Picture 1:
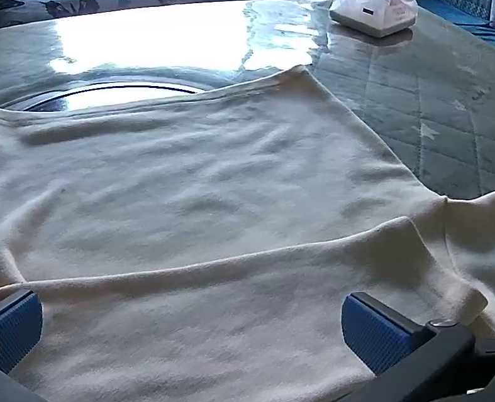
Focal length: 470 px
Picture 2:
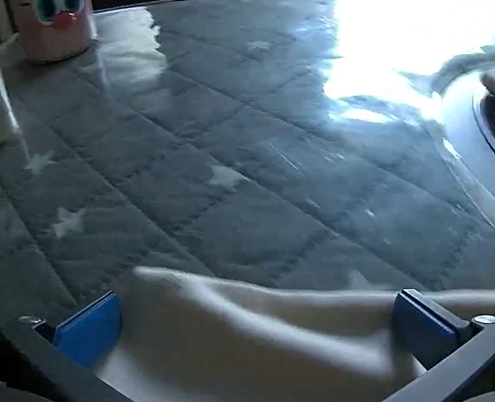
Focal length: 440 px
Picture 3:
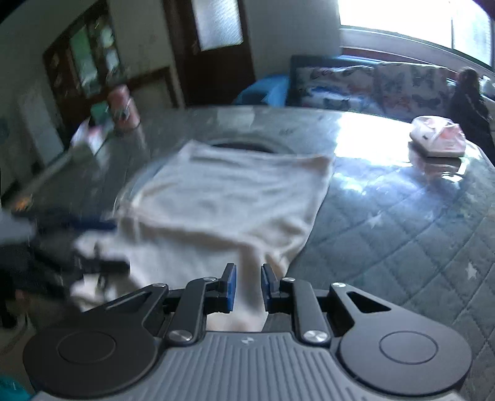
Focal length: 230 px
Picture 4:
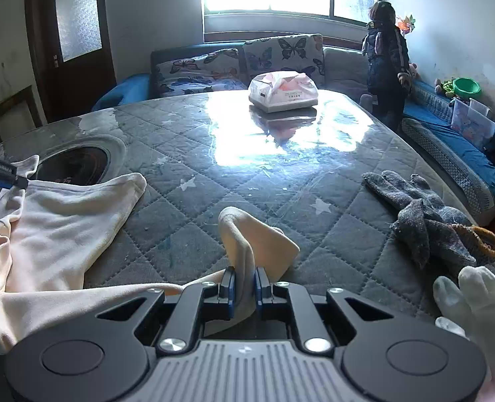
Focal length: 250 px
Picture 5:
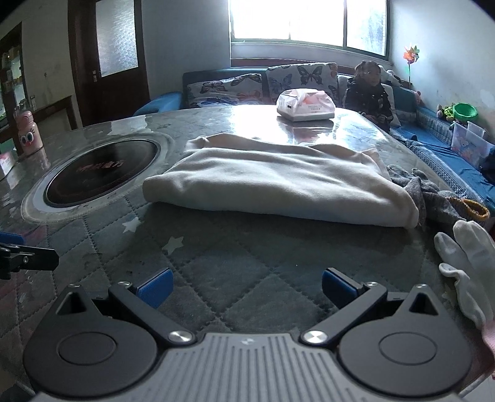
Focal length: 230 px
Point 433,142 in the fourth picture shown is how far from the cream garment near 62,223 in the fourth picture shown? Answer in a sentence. Going straight from the cream garment near 62,223 in the fourth picture shown to point 433,142 in the fourth picture shown covers 63.5 inches.
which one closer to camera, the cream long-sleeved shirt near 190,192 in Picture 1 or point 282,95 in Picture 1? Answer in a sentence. Of point 282,95 in Picture 1 and the cream long-sleeved shirt near 190,192 in Picture 1, the one nearer the lens is the cream long-sleeved shirt near 190,192 in Picture 1.
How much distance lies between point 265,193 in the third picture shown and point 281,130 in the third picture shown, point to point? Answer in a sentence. Point 281,130 in the third picture shown lies at a distance from point 265,193 in the third picture shown of about 8.5 inches.
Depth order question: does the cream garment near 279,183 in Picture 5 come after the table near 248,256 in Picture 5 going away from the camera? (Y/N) Y
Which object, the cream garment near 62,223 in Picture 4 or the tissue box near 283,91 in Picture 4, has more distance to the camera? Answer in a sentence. Checking the cream garment near 62,223 in Picture 4 against the tissue box near 283,91 in Picture 4, the farther from the camera turns out to be the tissue box.
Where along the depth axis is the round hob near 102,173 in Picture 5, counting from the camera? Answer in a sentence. The photo places the round hob near 102,173 in Picture 5 at a depth of 12.5 inches.
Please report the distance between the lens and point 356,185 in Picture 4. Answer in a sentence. The distance from the camera to point 356,185 in Picture 4 is 10.3 inches.
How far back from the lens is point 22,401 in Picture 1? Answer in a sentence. The z-distance from the camera to point 22,401 in Picture 1 is 2.5 inches.
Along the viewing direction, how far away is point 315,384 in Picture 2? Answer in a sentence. The scene depth at point 315,384 in Picture 2 is 5.2 inches.
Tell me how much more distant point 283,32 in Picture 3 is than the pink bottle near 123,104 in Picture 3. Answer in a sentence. Subtracting the depth of the pink bottle near 123,104 in Picture 3 from that of point 283,32 in Picture 3 gives 34.5 inches.
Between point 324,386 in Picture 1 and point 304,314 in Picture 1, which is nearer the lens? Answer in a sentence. Between point 304,314 in Picture 1 and point 324,386 in Picture 1, the one that comes first in depth is point 324,386 in Picture 1.
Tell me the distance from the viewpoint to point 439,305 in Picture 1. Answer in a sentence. Point 439,305 in Picture 1 is at a depth of 8.5 inches.
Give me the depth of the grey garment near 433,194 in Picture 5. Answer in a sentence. As far as I can tell, the grey garment near 433,194 in Picture 5 is 7.4 inches from the camera.
